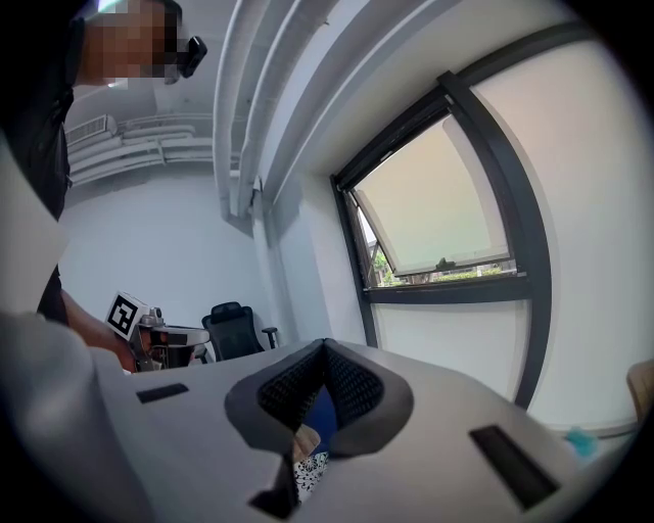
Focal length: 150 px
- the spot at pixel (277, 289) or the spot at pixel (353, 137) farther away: the spot at pixel (277, 289)
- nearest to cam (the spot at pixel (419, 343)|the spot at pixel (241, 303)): the spot at pixel (419, 343)
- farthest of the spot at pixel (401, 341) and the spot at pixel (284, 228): the spot at pixel (284, 228)
